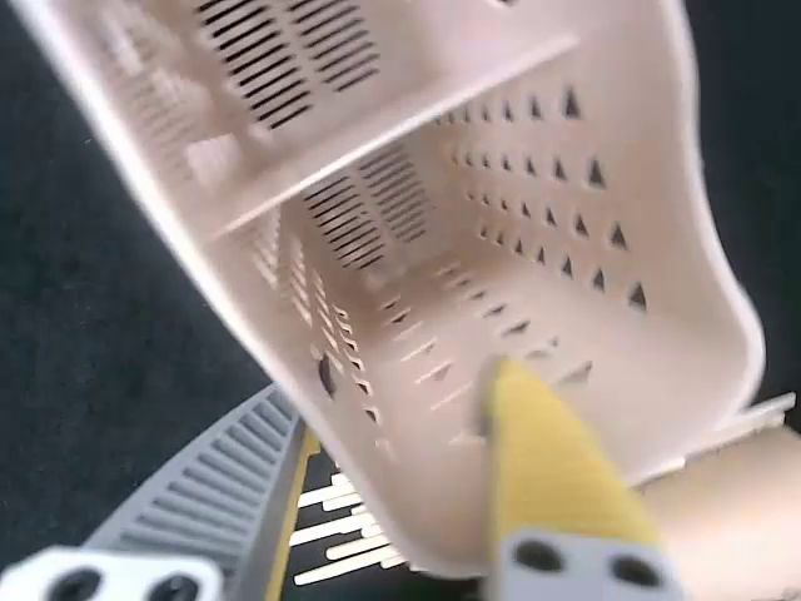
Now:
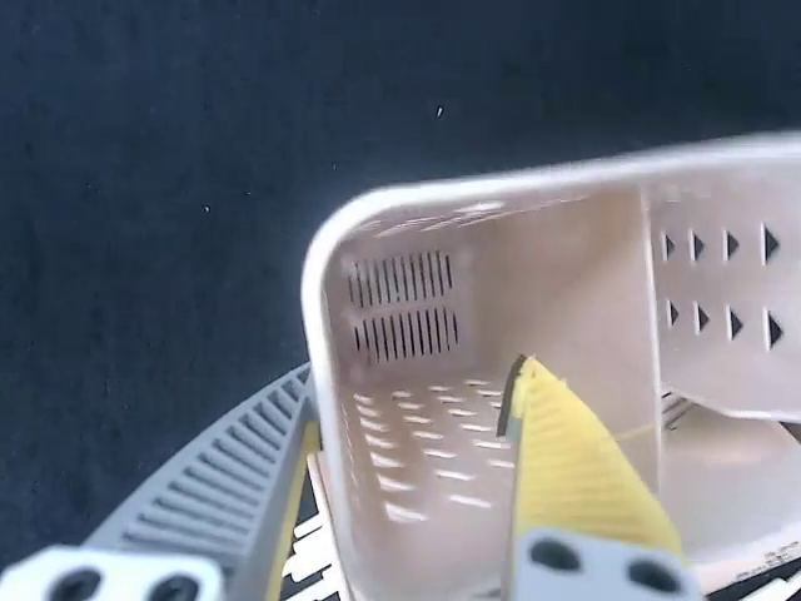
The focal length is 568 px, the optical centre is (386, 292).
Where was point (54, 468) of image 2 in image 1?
[117, 337]
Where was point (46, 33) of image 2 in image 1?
out of view
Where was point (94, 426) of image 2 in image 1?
[168, 305]
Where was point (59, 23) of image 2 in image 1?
out of view
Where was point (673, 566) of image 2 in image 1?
on the gripper
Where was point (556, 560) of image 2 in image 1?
on the gripper
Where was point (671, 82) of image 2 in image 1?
out of view
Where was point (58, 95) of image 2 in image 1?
out of view
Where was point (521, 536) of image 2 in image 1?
on the gripper
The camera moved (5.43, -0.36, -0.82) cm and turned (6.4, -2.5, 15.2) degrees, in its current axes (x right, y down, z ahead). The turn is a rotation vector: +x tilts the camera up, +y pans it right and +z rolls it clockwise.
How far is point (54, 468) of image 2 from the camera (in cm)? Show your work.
Match in image 1: (117, 337)
Lens distortion: small
Corrected for the turn = (117, 337) rotated by (-6.4, 2.5, -15.2) degrees = (170, 466)
Disparity in x = 170 - 54 = 116 px
Pixels from centre = 170 - 386 = -216 px
Depth = (focal length × move right - pixels from centre × move ahead) / disparity = (568 × 5.43 - (-216) × (-0.82)) / 116 = (3084.24 - 177.12) / 116 = 2907.12 / 116 = 25.1 cm
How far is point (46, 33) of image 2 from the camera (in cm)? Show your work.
Match in image 1: out of view, so can't triangulate
Depth by eye ≈ 24.0 cm
